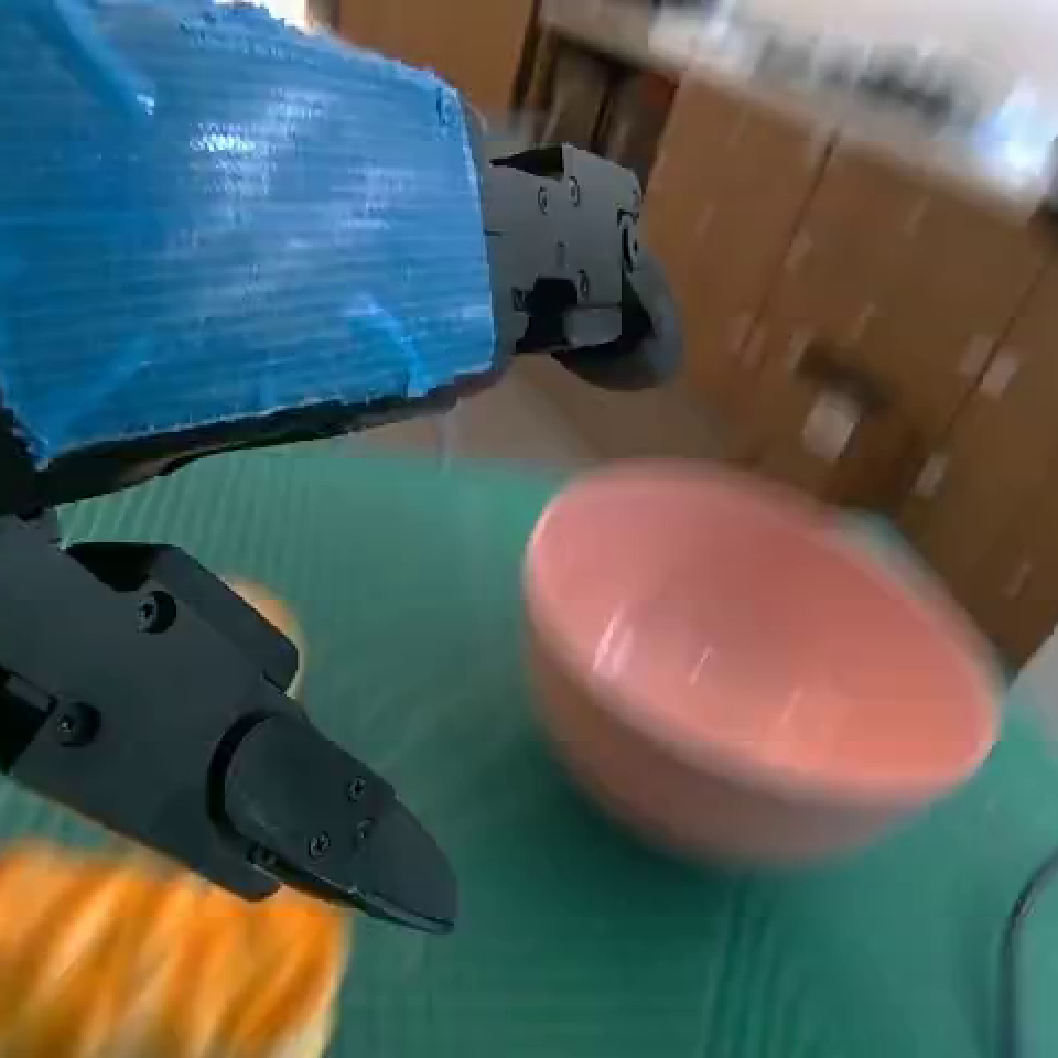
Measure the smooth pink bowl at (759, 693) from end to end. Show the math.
True size: about 16.2 cm
Edge pixels: (532, 538), (927, 801)
Apparent size = sqrt((927 - 532)^2 + (801 - 538)^2) = 475 px
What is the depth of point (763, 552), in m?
0.42
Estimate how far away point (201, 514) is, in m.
0.45
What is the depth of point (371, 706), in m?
0.37
